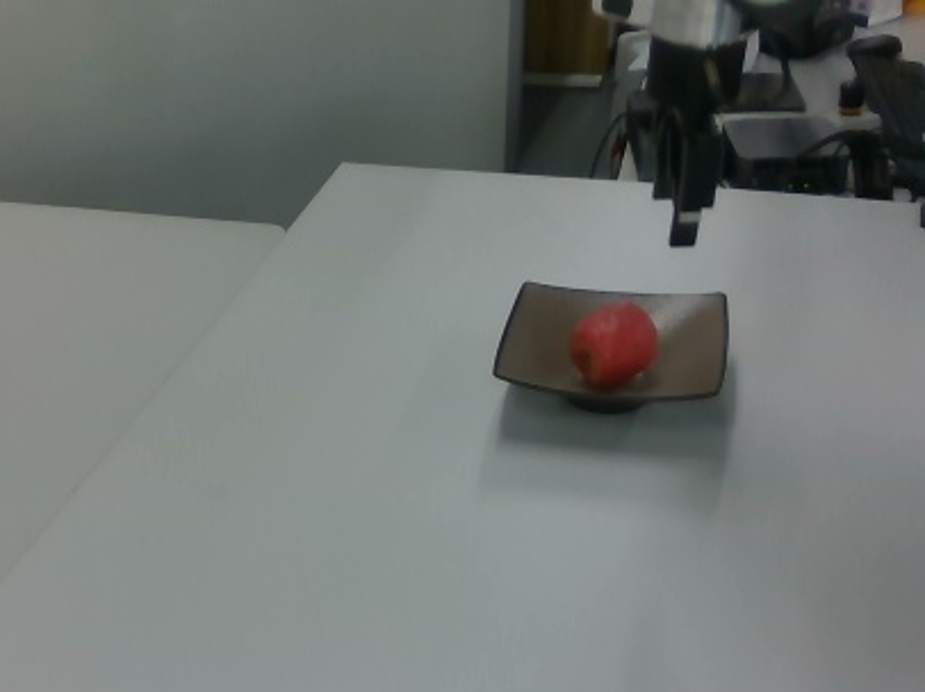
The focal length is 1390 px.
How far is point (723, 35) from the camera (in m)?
1.074
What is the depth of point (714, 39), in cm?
107.5
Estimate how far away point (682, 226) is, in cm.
116.2
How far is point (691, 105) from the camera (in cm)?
111.6
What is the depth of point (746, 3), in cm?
95.7
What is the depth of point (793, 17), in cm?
95.4
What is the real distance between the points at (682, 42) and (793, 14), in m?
0.139
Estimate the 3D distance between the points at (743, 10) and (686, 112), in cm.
15.4
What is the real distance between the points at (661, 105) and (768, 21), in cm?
16.2
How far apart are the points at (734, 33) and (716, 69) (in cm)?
3.1
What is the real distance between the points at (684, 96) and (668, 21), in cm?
6.2
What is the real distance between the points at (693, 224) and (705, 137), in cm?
7.4
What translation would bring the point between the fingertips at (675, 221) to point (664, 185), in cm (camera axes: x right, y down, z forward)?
-0.3, -3.8, 2.5
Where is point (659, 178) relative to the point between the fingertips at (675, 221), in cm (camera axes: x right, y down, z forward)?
-0.8, -4.3, 2.1
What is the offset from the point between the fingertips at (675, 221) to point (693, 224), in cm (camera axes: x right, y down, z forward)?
-0.3, 1.6, -6.0
